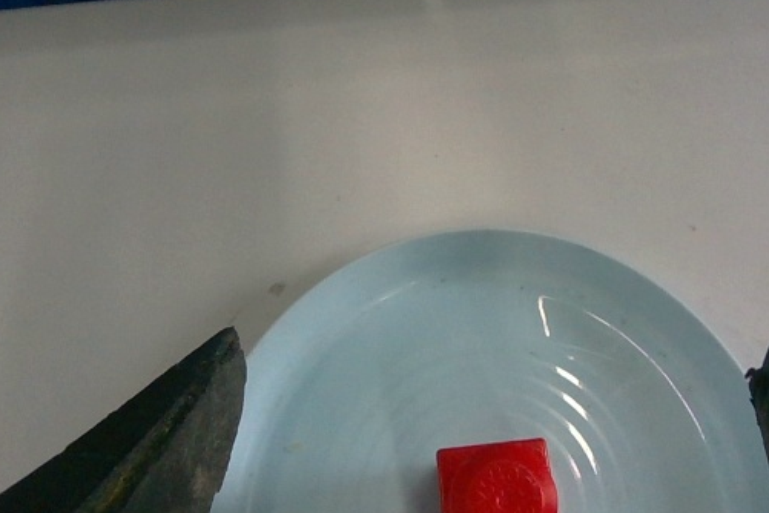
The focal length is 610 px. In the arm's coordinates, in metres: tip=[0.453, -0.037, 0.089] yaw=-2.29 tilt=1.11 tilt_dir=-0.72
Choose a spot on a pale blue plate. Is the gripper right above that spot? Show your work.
Pale blue plate: pixel (405, 449)
Going straight down, the gripper lands at: (477, 445)
Gap right in the picture ≈ -0.021 m
Gap up in the picture ≈ 0.009 m
Picture right, in the arm's axes = (cos(yaw), sin(yaw)) = (cos(-2.29), sin(-2.29)) = (-0.659, -0.752)
Picture up, in the arm's axes = (-sin(yaw), cos(yaw)) = (0.752, -0.659)
Move = gap right * picture right + gap up * picture up = -0.021 * (-0.659, -0.752) + 0.009 * (0.752, -0.659) = (0.021, 0.010) m
New position = tip + move = (0.453, -0.037) + (0.021, 0.010) = (0.474, -0.027) m
Length of the move = sqrt(0.021^2 + 0.010^2) = 0.023 m
Lined up (within 0.02 m)? 0.023 >= 0.02, so no
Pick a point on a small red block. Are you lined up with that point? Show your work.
Small red block: pixel (502, 504)
Going straight down, the gripper lands at: (477, 445)
Gap right in the picture ≈ 0.005 m
Gap up in the picture ≈ -0.014 m
Picture right, in the arm's axes = (cos(yaw), sin(yaw)) = (cos(-2.29), sin(-2.29)) = (-0.659, -0.752)
Picture up, in the arm's axes = (-sin(yaw), cos(yaw)) = (0.752, -0.659)
Move = gap right * picture right + gap up * picture up = 0.005 * (-0.659, -0.752) + (-0.014) * (0.752, -0.659) = (-0.014, 0.005) m
New position = tip + move = (0.453, -0.037) + (-0.014, 0.005) = (0.439, -0.032) m
Length of the move = sqrt((-0.014)^2 + 0.005^2) = 0.015 m
Lined up (within 0.02 m)? 0.015 < 0.02, so yes
